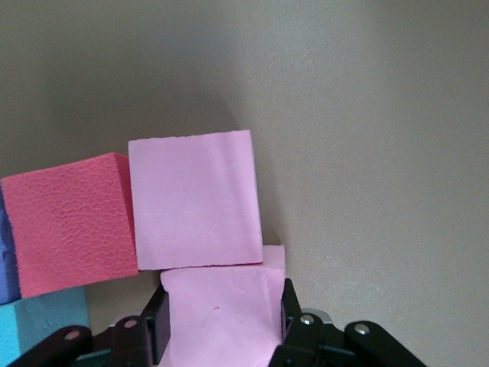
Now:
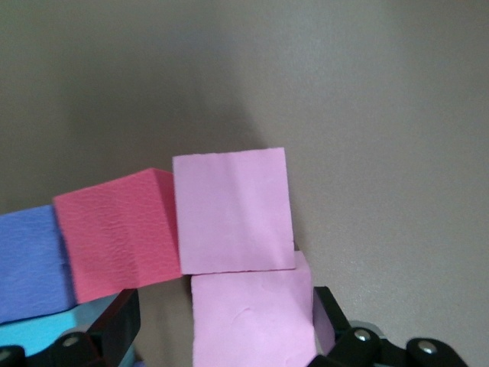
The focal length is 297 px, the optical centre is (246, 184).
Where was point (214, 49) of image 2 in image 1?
[189, 25]
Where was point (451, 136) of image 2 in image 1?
[435, 127]
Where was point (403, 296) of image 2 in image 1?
[379, 293]
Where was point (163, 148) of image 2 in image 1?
[130, 131]
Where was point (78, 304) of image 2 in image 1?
[21, 297]
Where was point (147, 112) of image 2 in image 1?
[115, 91]
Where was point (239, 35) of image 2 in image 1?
[216, 12]
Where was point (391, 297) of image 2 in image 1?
[367, 294]
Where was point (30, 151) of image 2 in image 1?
out of view
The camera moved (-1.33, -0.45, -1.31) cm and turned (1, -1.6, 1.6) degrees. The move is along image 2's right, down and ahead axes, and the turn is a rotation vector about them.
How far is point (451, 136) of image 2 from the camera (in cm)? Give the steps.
Match in image 1: (435, 127)
Lens distortion: small
With the camera's turn undone = (435, 127) rotated by (-1, 1.6, -1.6) degrees = (445, 126)
Parallax in y = 126 - 136 = -10 px
Pixels from centre = 126 - 184 = -58 px
Depth = (focal length × move down - pixels from centre × move ahead) / parallax = (297 × (-0.45) - (-58) × (-1.31)) / (-10) = (-133.65 - 75.98) / (-10) = -209.63 / (-10) = 21.0 cm
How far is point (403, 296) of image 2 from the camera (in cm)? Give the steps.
Match in image 1: (379, 293)
Lens distortion: small
With the camera's turn undone = (379, 293) rotated by (-1, 1.6, -1.6) degrees = (393, 296)
Parallax in x = 393 - 403 = -10 px
Pixels from centre = 393 - 246 = 147 px
Depth = (focal length × move right - pixels from centre × move ahead) / parallax = (297 × (-1.33) - 147 × (-1.31)) / (-10) = (-395.01 - (-192.57)) / (-10) = -202.44 / (-10) = 20.2 cm
